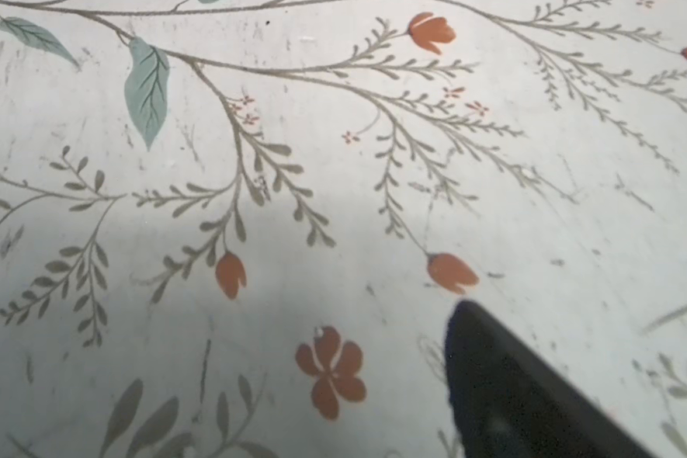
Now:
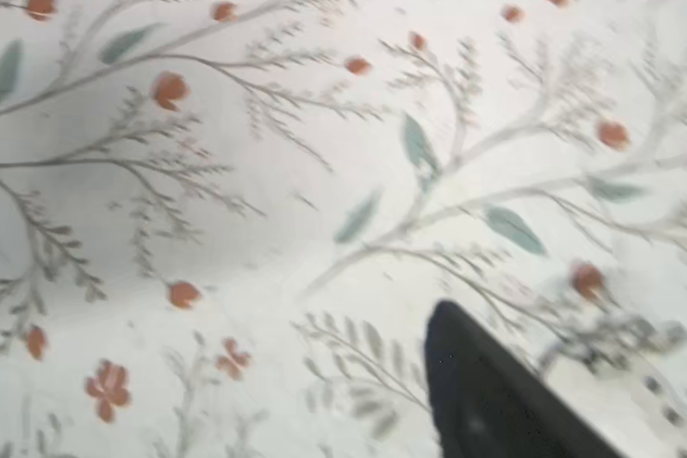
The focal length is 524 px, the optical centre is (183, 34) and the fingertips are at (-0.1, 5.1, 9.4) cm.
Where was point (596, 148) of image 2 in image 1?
out of view
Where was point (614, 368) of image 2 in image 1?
out of view
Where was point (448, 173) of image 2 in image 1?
out of view
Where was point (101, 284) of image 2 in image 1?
[328, 226]
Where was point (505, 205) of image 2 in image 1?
out of view
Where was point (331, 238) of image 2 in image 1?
out of view
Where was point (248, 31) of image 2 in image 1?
out of view
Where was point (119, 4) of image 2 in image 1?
out of view
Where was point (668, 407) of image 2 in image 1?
out of view
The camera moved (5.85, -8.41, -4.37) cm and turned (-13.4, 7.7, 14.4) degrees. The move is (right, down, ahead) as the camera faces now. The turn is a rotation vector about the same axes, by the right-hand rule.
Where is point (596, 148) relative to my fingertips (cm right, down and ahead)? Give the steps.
In image 1: out of view, so can't triangulate
Depth by eye: about 20.1 cm
Right of the camera: about 15.9 cm
Down from the camera: about 4.1 cm
From the fingertips = (right, down, depth) - fingertips = (15.9, 4.1, 20.1) - (-0.1, 5.1, 9.4) = (16.0, -1.0, 10.7) cm
Would closing now pinch that exact spot? no
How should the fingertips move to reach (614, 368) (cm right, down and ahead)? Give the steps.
In image 1: out of view, so can't triangulate
Depth by eye: about 17.6 cm
Right of the camera: about 14.5 cm
Down from the camera: about 10.5 cm
From the fingertips = (right, down, depth) - fingertips = (14.5, 10.5, 17.6) - (-0.1, 5.1, 9.4) = (14.6, 5.4, 8.2) cm
Would closing now pinch that exact spot? no
